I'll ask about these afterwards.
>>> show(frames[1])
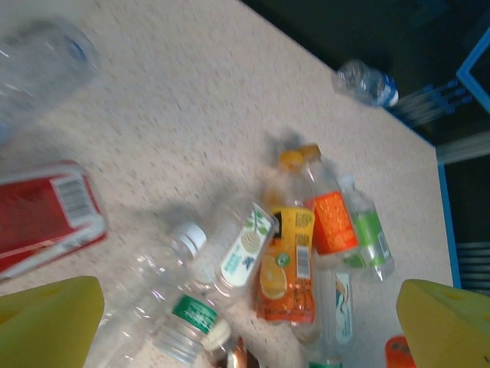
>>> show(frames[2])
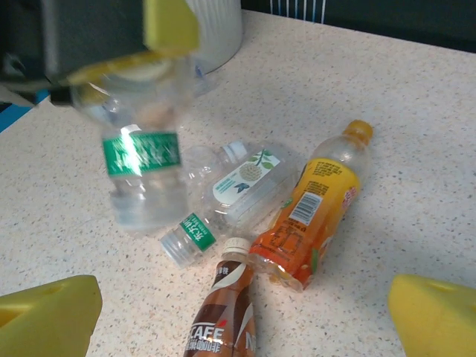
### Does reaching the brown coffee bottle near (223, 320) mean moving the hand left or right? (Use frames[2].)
left

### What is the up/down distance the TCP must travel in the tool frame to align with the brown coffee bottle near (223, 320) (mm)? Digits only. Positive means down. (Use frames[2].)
+133

